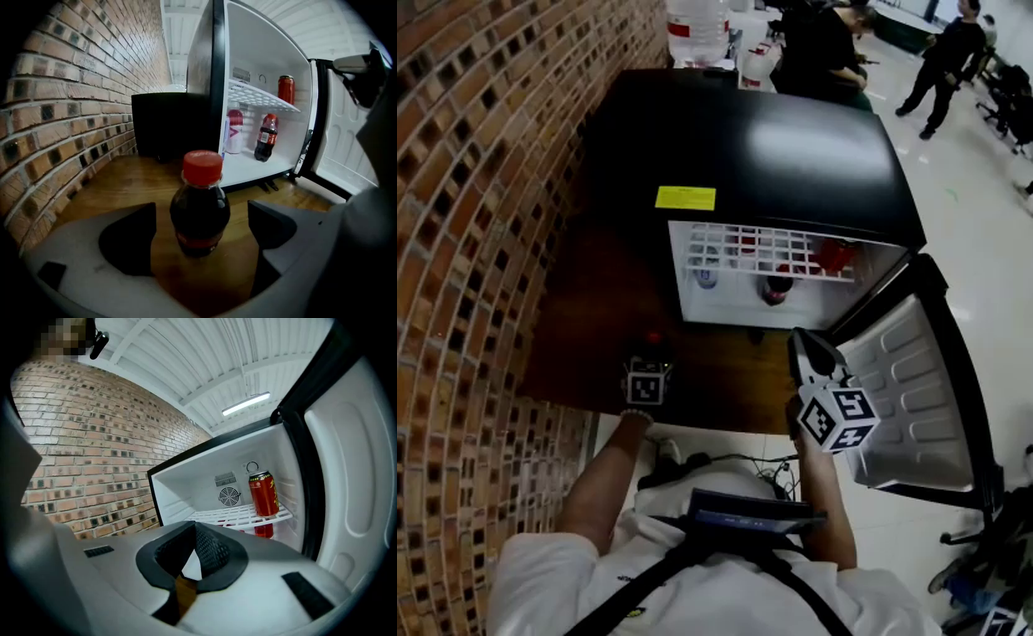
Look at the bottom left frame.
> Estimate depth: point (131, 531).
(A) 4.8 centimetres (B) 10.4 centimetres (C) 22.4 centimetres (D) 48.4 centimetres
(D) 48.4 centimetres
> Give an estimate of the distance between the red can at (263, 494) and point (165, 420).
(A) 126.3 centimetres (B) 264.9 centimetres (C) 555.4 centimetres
(A) 126.3 centimetres
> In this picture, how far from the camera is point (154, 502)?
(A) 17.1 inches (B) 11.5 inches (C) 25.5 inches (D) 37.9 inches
(B) 11.5 inches
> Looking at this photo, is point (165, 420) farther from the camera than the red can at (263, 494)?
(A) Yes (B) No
(A) Yes
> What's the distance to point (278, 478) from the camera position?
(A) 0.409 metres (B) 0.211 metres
(B) 0.211 metres
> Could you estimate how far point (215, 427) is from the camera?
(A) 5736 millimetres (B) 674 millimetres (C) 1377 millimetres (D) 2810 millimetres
(D) 2810 millimetres
